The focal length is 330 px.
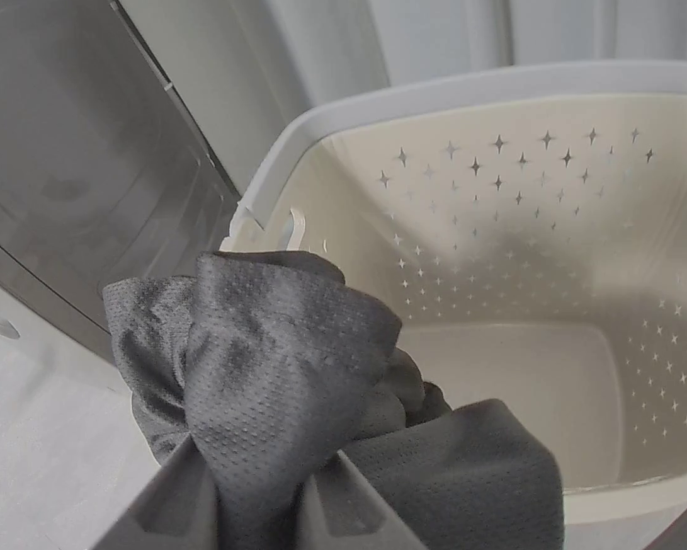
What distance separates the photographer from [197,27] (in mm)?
376

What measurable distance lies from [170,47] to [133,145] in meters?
0.179

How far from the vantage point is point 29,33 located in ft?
0.596

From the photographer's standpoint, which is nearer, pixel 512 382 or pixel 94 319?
pixel 94 319

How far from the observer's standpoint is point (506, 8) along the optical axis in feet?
1.136

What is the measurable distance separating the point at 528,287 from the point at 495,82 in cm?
24.9

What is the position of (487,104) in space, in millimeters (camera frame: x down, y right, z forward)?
(-125, 117, 232)

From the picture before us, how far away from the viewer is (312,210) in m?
0.270

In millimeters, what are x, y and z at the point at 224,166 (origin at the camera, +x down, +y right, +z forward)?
(-202, -213, 553)

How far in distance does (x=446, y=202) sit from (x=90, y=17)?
0.488m

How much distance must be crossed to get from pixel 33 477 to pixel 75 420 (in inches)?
7.11

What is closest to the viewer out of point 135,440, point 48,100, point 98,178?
point 48,100

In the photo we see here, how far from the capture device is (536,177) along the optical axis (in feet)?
0.892

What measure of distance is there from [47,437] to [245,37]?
91.9cm

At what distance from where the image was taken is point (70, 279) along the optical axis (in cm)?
26.1

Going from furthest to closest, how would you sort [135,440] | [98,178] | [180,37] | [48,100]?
[135,440] → [180,37] → [98,178] → [48,100]

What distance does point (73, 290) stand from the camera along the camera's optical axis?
0.264 metres

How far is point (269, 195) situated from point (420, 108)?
0.140m

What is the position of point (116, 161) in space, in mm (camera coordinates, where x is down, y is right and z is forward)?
(-139, -273, 321)

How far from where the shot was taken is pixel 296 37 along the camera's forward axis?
377mm

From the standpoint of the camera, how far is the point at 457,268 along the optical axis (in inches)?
15.24

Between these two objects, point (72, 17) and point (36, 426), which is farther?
point (36, 426)

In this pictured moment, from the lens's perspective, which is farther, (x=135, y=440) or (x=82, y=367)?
(x=135, y=440)
